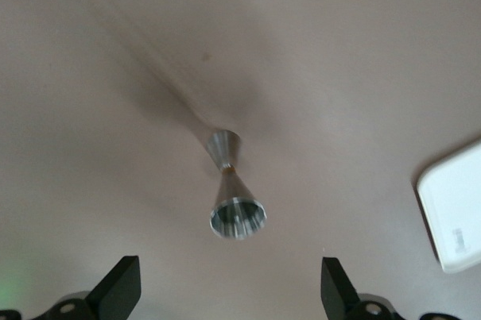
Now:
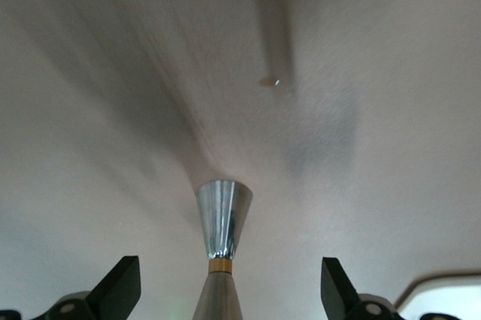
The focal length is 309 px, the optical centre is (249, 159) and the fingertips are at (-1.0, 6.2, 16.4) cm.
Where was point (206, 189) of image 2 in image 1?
[209, 141]
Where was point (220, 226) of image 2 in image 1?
[222, 153]
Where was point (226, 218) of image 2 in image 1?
[226, 149]
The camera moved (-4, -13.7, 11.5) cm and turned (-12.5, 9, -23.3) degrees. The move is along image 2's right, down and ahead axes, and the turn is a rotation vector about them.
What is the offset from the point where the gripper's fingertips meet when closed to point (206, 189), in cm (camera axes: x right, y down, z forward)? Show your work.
Same point in image 1: (209, 141)
Lens distortion: small
Corrected for the turn = (209, 141) rotated by (12.5, -9, 23.3) degrees = (182, 45)
Shift in y = 45 − 189 = -144 px
Pixels from centre = 45 − 159 = -114 px
Depth = (focal length × move down − pixels from centre × move ahead) ÷ shift = (309 × (-13.7) − (-114) × 11.5) ÷ (-144) = (-4233.3 − (-1311)) ÷ (-144) = -2922.3 ÷ (-144) = 20.3 cm
Right of the camera = (x − centre x) × depth ÷ focal length = (206 − 249) × 20.3 ÷ 309 = -2.8 cm
Down from the camera = (y − centre y) × depth ÷ focal length = (189 − 159) × 20.3 ÷ 309 = 2.0 cm
From the fingertips = (right, down, depth) − fingertips = (-2.8, 2.0, 20.3) − (-1.0, 6.2, 16.4) = (-1.8, -4.2, 3.9) cm
Would the fingertips close on that exact spot? no
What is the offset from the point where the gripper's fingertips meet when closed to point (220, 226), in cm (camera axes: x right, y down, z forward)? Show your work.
Same point in image 1: (222, 153)
Lens distortion: small
Corrected for the turn = (222, 153) rotated by (12.5, -9, 23.3) degrees = (190, 64)
Shift in y = 64 − 226 = -162 px
Pixels from centre = 64 − 159 = -95 px
Depth = (focal length × move down − pixels from centre × move ahead) ÷ shift = (309 × (-13.7) − (-95) × 11.5) ÷ (-162) = (-4233.3 − (-1092.5)) ÷ (-162) = -3140.8 ÷ (-162) = 19.4 cm
Right of the camera = (x − centre x) × depth ÷ focal length = (220 − 249) × 19.4 ÷ 309 = -1.8 cm
Down from the camera = (y − centre y) × depth ÷ focal length = (226 − 159) × 19.4 ÷ 309 = 4.2 cm
From the fingertips = (right, down, depth) − fingertips = (-1.8, 4.2, 19.4) − (-1.0, 6.2, 16.4) = (-0.8, -2.0, 3.0) cm
Would the fingertips close on that exact spot? no
